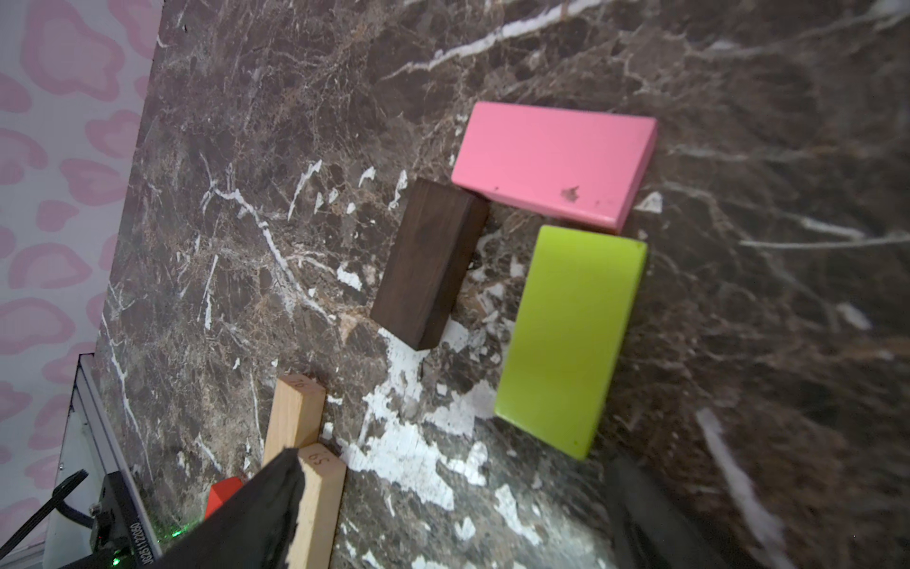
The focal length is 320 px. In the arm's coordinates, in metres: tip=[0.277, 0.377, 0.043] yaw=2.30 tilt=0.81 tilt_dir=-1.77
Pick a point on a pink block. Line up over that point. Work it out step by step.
Pink block: pixel (550, 161)
Spot straight below the gripper: (494, 441)
Error right in the picture ≈ 0.029 m
Error up in the picture ≈ 0.087 m
Picture right, in the arm's axes = (cos(yaw), sin(yaw)) = (cos(2.30), sin(2.30)) = (-0.666, 0.746)
Picture up, in the arm's axes = (-sin(yaw), cos(yaw)) = (-0.746, -0.666)
Move = error right × picture right + error up × picture up = 0.029 × (-0.666, 0.746) + 0.087 × (-0.746, -0.666) = (-0.084, -0.036) m
Goal = tip + move = (0.277, 0.377) + (-0.084, -0.036) = (0.193, 0.341) m
Distance to move = √((-0.084)² + (-0.036)²) = 0.091 m
Lined up before the move (within 0.02 m)? 0.091 ≥ 0.02, so no
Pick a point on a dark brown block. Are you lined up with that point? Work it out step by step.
Dark brown block: pixel (429, 267)
Spot straight below the gripper: (494, 441)
Error right in the picture ≈ -0.018 m
Error up in the picture ≈ 0.060 m
Picture right, in the arm's axes = (cos(yaw), sin(yaw)) = (cos(2.30), sin(2.30)) = (-0.666, 0.746)
Picture up, in the arm's axes = (-sin(yaw), cos(yaw)) = (-0.746, -0.666)
Move = error right × picture right + error up × picture up = -0.018 × (-0.666, 0.746) + 0.060 × (-0.746, -0.666) = (-0.033, -0.053) m
Goal = tip + move = (0.277, 0.377) + (-0.033, -0.053) = (0.244, 0.324) m
Distance to move = √((-0.033)² + (-0.053)²) = 0.062 m
Lined up (within 0.02 m)? 0.062 ≥ 0.02, so no
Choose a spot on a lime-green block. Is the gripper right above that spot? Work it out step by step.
Lime-green block: pixel (567, 341)
Spot straight below the gripper: (494, 441)
Error right in the picture ≈ 0.031 m
Error up in the picture ≈ 0.035 m
Picture right, in the arm's axes = (cos(yaw), sin(yaw)) = (cos(2.30), sin(2.30)) = (-0.666, 0.746)
Picture up, in the arm's axes = (-sin(yaw), cos(yaw)) = (-0.746, -0.666)
Move = error right × picture right + error up × picture up = 0.031 × (-0.666, 0.746) + 0.035 × (-0.746, -0.666) = (-0.047, 0.000) m
Goal = tip + move = (0.277, 0.377) + (-0.047, 0.000) = (0.230, 0.377) m
Distance to move = √((-0.047)² + 0.000²) = 0.047 m
Lined up (within 0.02 m)? 0.047 ≥ 0.02, so no
